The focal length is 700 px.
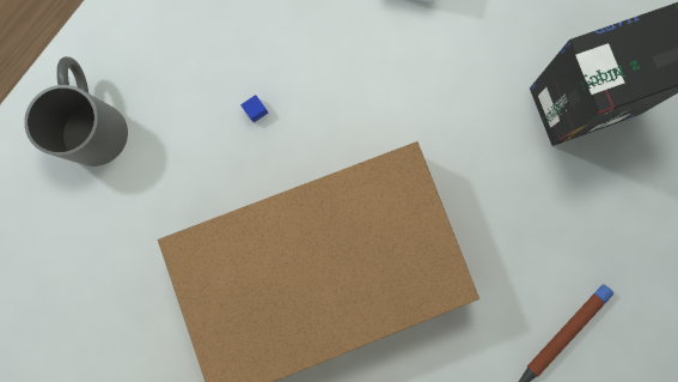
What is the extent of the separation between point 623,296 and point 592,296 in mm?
36

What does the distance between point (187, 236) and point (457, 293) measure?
0.820ft

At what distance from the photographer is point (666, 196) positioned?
69.6cm

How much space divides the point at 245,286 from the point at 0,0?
3.657 ft

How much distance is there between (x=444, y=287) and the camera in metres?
0.629

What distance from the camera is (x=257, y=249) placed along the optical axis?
0.644m

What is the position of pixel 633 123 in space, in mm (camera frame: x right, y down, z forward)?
(310, -70, 706)

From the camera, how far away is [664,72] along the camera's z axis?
543 mm

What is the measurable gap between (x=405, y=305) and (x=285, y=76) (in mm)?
275

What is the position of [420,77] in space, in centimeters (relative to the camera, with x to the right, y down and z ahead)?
(8.6, -12.0, 72.7)

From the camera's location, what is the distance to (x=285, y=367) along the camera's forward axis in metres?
0.632

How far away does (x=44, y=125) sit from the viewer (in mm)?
704

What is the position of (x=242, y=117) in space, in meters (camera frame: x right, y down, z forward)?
(-0.100, -0.076, 0.736)

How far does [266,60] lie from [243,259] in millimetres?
221

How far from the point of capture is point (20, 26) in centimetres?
145.2

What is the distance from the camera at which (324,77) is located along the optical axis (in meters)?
0.734

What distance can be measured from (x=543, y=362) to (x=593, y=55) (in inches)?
12.07

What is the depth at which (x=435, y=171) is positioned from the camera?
716 millimetres
